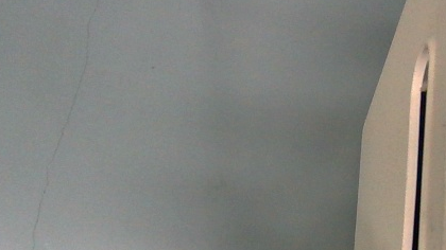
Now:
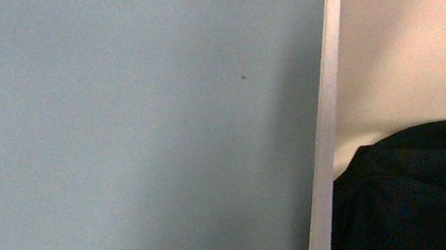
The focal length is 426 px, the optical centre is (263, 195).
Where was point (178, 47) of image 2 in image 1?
[292, 189]
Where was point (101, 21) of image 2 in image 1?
[193, 156]
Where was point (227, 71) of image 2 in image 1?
[356, 222]
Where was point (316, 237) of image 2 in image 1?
moved
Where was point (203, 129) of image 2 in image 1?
out of view
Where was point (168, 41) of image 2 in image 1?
[278, 182]
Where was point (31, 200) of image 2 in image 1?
out of view
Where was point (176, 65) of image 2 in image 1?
[291, 214]
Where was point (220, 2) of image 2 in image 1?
[338, 125]
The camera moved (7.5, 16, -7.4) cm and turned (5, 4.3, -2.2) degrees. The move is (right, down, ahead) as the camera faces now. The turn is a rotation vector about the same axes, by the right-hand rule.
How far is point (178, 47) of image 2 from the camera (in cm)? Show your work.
Same point in image 1: (292, 189)
Lens distortion: small
Corrected for the turn = (292, 189) rotated by (-5, -4.3, 2.2) degrees = (260, 227)
Shift in y = 227 - 47 = 180 px
Pixels from centre = 227 - 195 = 32 px
Depth = (focal length · move down - pixels from centre · move ahead) / shift = (426 · 16 - 32 · (-7.4)) / 180 = (6816 - (-236.8)) / 180 = 7052.8 / 180 = 39.2 cm
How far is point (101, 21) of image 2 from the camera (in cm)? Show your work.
Same point in image 1: (193, 156)
Lens distortion: small
Corrected for the turn = (193, 156) rotated by (-5, -4.3, 2.2) degrees = (161, 190)
Shift in y = 190 - 21 = 169 px
Pixels from centre = 190 - 195 = -5 px
Depth = (focal length · move down - pixels from centre · move ahead) / shift = (426 · 16 - (-5) · (-7.4)) / 169 = (6816 - 37) / 169 = 6779 / 169 = 40.1 cm
